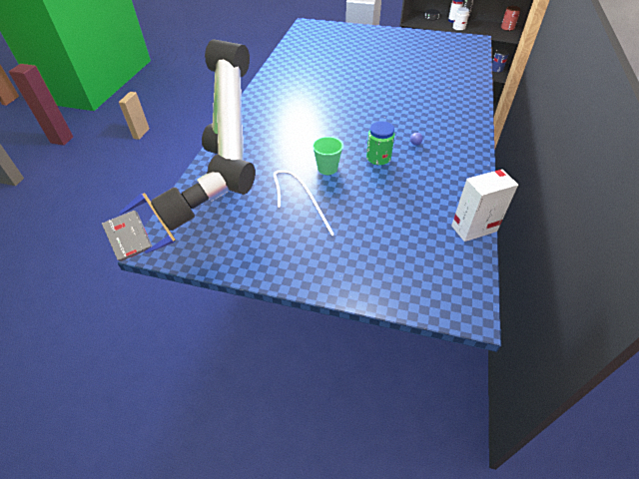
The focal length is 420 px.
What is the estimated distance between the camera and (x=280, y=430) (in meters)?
1.396

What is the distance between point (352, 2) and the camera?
2.336m

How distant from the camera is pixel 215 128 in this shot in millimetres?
1055

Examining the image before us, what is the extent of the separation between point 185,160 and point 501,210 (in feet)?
6.171

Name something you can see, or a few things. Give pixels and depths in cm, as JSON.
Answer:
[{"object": "cup", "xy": [327, 161], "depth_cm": 112.5}, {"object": "box", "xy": [127, 236], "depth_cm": 86.3}, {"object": "jar", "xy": [380, 143], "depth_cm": 113.5}]

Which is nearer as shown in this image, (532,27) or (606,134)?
(606,134)

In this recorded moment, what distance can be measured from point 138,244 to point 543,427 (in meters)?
1.030

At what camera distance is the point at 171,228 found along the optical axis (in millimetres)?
878

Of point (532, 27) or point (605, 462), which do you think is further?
point (532, 27)

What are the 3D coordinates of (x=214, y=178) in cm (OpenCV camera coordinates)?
(-22.5, -13.1, 89.2)

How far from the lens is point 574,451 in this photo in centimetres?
134.4

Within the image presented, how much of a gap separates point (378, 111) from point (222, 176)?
70.1 centimetres

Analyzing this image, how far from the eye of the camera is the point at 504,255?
1.593 metres

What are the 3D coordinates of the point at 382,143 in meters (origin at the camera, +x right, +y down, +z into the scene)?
(0.172, -0.261, 1.134)

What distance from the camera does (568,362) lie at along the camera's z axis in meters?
0.916

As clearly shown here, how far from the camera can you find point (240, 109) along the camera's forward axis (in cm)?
95.9

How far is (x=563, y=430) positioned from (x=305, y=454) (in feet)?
2.818

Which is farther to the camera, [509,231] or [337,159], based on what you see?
[509,231]
